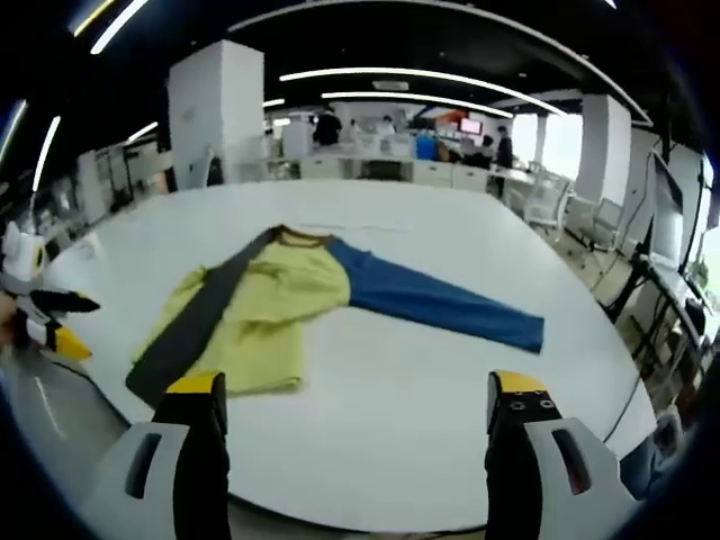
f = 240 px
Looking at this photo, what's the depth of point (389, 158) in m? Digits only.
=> 2.23
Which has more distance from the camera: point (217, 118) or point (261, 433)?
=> point (217, 118)
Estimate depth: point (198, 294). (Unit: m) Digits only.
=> 0.35
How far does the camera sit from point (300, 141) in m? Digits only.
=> 2.27
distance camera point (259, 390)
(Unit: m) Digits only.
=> 0.22
